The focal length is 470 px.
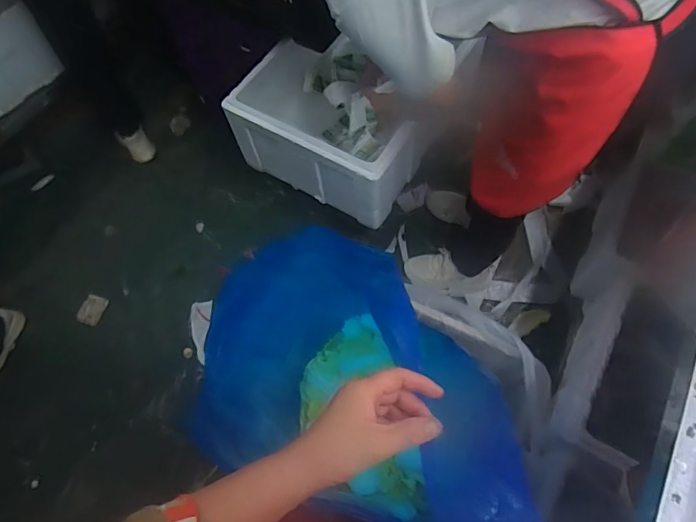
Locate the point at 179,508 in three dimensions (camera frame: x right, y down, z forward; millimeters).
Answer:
(-120, 176, 331)

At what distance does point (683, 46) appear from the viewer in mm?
1127

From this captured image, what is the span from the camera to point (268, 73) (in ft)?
3.75

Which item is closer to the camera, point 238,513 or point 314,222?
point 238,513

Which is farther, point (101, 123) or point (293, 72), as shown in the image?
point (101, 123)

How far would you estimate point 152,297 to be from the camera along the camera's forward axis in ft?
4.62

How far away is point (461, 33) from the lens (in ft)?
2.18

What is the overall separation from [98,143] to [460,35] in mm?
1433

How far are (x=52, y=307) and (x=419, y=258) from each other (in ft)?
3.77

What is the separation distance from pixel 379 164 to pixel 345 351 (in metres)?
0.40

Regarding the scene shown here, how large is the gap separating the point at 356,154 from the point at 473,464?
2.420 ft

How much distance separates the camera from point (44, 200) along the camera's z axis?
1.57 m

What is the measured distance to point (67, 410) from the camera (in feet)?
4.12

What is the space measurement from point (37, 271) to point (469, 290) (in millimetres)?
1361

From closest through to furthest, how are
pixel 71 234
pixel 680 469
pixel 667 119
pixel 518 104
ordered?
pixel 680 469, pixel 518 104, pixel 667 119, pixel 71 234

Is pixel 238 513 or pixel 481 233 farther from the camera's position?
pixel 481 233

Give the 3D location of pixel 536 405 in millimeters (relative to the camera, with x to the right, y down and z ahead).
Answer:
(372, 285, 919)

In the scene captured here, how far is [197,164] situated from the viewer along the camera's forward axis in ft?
5.29

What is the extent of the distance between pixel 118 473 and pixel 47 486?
16.4cm

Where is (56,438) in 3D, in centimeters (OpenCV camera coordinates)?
(-76.7, 46.8, 122.7)

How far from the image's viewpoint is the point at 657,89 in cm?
120.9

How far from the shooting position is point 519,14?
0.60m

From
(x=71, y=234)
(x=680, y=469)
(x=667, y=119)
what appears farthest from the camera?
(x=71, y=234)
